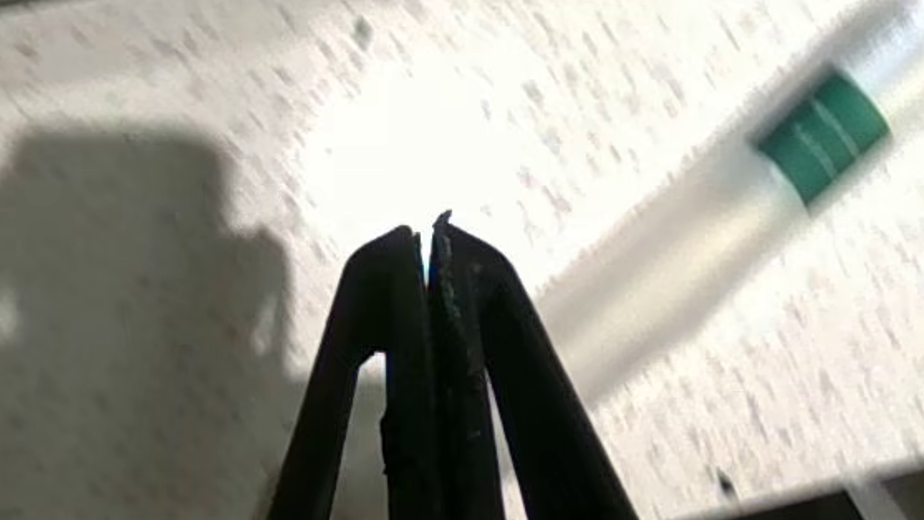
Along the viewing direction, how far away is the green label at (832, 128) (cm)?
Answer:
26.3 cm.
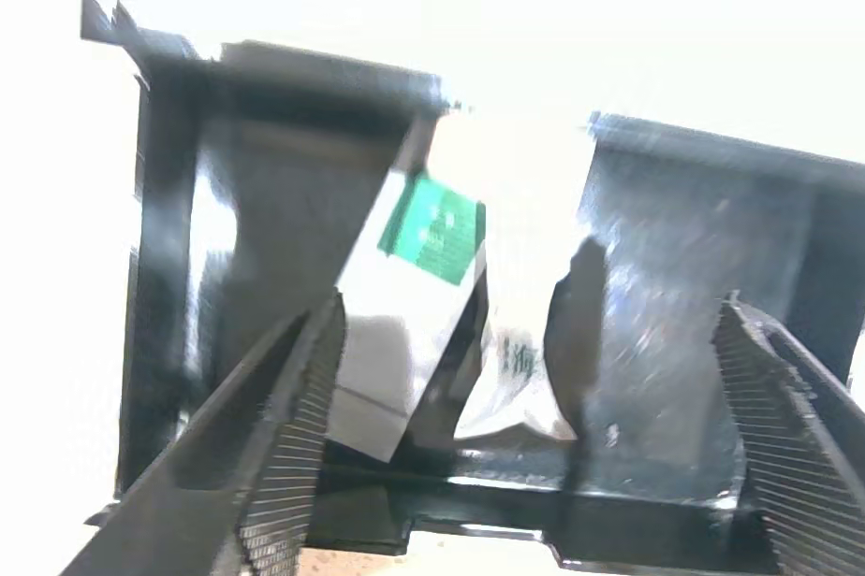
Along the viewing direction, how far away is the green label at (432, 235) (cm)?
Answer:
20.6 cm.
